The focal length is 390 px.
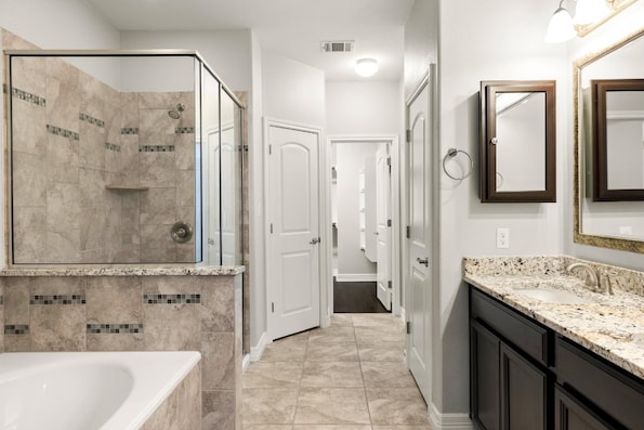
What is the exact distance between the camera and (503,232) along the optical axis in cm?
217

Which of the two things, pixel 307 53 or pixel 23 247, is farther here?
pixel 307 53

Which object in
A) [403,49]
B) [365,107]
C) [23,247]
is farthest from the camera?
[365,107]

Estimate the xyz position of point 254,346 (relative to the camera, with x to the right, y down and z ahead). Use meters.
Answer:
(-0.56, 1.10, 3.32)

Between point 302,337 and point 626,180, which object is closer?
point 626,180

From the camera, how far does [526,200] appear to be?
2124 mm

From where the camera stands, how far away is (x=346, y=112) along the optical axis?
4.65 meters

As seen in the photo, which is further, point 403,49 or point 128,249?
point 403,49

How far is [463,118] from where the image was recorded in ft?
7.09

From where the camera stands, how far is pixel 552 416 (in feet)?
4.45

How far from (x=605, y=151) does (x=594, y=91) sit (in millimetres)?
305

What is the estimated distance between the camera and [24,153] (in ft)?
6.78

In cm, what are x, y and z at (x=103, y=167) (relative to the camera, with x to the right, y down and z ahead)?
(-149, -33, 270)

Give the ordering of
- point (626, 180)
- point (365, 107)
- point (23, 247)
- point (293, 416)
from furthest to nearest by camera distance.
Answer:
point (365, 107), point (293, 416), point (23, 247), point (626, 180)

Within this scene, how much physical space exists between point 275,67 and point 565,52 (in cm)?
249

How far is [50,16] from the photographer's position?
8.11 ft

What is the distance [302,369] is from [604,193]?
2361 mm

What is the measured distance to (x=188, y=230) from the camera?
93.8 inches

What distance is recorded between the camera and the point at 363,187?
6.88m

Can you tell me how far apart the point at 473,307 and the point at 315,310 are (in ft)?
7.56

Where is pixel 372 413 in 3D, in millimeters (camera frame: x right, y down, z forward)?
(316, 1225, 2431)

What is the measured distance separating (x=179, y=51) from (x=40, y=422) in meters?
1.82

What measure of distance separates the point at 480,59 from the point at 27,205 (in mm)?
2557
